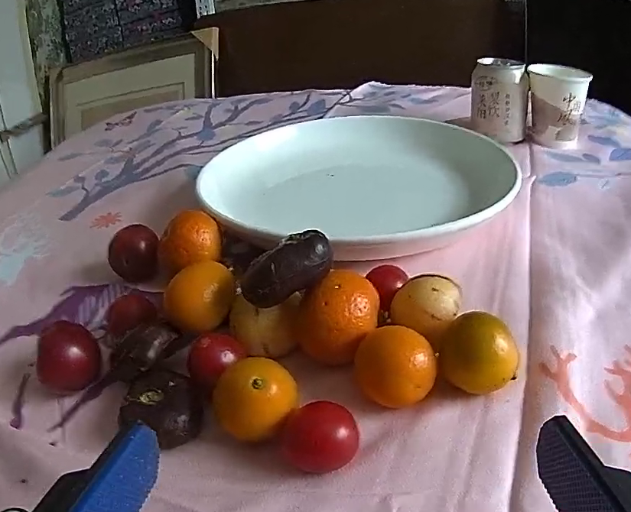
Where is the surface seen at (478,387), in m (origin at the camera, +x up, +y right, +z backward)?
(-0.058, 0.072, -0.195)

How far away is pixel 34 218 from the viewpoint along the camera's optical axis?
44.8cm

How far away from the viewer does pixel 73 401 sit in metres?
0.23

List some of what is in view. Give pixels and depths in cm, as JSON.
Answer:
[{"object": "plate", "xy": [359, 186], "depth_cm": 40.0}, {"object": "drink can", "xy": [499, 98], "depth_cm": 45.9}, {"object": "paper cup", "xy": [558, 106], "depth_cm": 43.6}]

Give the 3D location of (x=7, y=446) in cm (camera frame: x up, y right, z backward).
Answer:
(-9.7, -16.7, -19.7)

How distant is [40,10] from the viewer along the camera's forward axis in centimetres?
133.3

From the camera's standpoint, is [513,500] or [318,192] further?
[318,192]

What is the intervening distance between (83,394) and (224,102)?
0.58m

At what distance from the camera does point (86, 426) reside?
0.21 m

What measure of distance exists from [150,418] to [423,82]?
1214 mm

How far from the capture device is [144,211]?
0.42 m

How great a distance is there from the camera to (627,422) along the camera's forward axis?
0.569ft

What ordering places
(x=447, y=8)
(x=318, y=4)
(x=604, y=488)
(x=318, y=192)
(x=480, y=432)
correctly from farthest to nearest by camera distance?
(x=318, y=4) > (x=447, y=8) > (x=318, y=192) > (x=480, y=432) > (x=604, y=488)

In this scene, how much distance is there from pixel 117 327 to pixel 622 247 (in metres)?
0.34

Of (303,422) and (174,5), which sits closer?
(303,422)

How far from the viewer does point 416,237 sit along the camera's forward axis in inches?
10.54

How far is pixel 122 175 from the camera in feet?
1.70

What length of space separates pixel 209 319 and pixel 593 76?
1.19 meters
